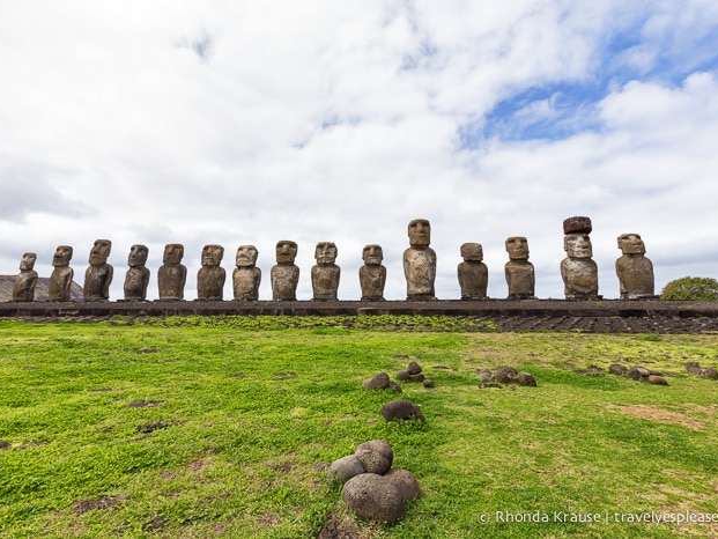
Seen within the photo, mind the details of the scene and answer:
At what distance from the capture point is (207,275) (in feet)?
54.0

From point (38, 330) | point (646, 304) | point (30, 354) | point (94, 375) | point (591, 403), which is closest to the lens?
point (591, 403)

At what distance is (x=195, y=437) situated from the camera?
239 cm

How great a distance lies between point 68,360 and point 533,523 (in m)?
5.15

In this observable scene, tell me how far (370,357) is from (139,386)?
266cm

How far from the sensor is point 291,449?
2260 mm

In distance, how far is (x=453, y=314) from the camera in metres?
11.3

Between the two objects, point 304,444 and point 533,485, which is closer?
point 533,485

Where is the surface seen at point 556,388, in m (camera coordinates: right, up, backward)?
(1.86, -1.12, -3.82)

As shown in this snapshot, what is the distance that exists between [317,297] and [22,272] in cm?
1423

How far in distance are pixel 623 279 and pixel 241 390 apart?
47.1 feet

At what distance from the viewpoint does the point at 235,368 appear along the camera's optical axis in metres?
4.54

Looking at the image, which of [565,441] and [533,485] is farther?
[565,441]

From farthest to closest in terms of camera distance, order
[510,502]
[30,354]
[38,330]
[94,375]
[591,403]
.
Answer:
[38,330] > [30,354] > [94,375] > [591,403] > [510,502]

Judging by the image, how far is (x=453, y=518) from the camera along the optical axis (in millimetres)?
1613

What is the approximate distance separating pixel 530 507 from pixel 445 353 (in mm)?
3990

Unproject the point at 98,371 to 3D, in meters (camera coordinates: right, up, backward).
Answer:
(-2.65, -1.05, -4.15)

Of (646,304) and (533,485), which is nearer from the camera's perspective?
(533,485)

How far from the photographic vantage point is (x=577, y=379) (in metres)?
4.12

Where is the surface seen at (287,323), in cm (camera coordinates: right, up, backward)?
(-185, -140, -1049)

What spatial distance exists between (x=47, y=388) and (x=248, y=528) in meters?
2.89

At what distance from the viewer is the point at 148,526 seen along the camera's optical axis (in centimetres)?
159

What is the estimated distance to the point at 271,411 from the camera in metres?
2.94
